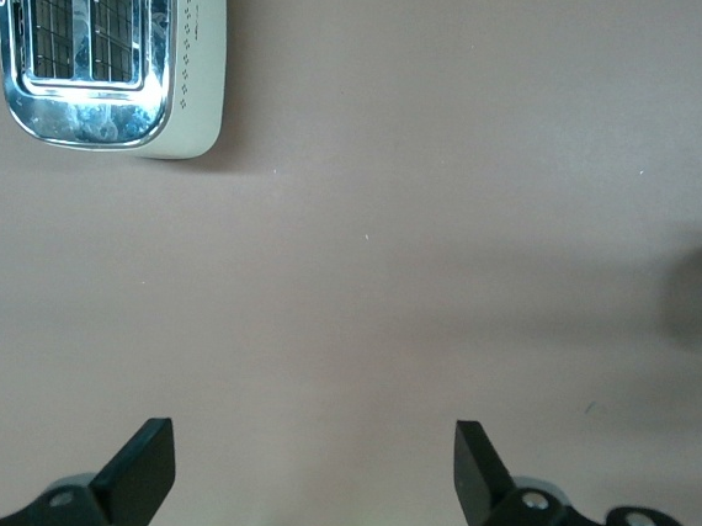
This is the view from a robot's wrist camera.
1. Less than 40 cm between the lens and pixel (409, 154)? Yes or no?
no
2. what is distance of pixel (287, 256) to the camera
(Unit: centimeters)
approx. 60.0 cm
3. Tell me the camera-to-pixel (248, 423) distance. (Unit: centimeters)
approx. 63.2 cm
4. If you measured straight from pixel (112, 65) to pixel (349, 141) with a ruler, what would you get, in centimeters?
approx. 26.5 cm
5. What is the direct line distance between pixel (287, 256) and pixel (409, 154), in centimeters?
approx. 19.6 cm
